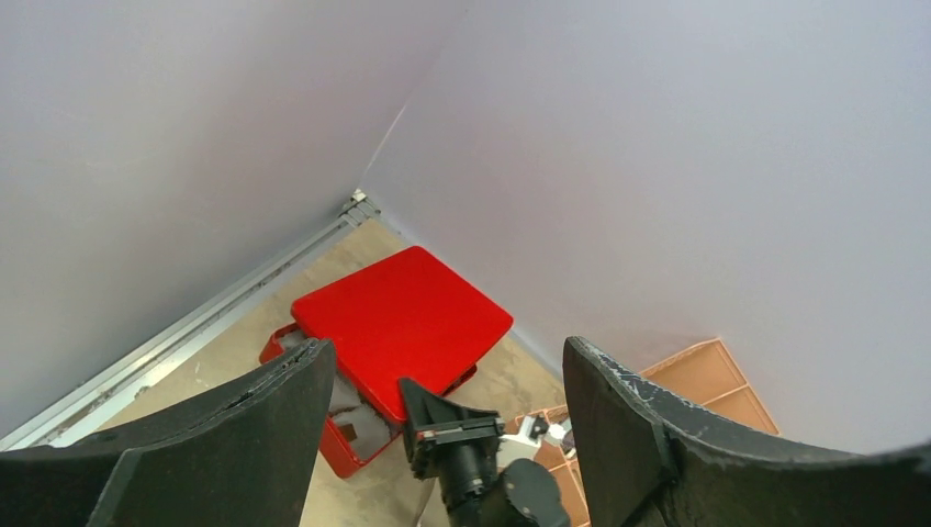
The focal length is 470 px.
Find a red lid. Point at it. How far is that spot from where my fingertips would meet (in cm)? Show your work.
Where the fingertips would meet: at (447, 348), depth ≈ 14.8 cm
Red lid: at (412, 324), depth ≈ 61.6 cm
Ahead = object depth − fingertip depth = 61.6 − 14.8 = 46.8 cm
Right of the fingertips ≈ -7.1 cm
Down from the fingertips ≈ 4.8 cm
Distance = √(ahead² + right² + down²) = √(46.8² + (-7.1)² + 4.8²) = 47.6 cm
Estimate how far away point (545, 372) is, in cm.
90.1
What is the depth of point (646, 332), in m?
0.814
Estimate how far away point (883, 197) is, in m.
0.581
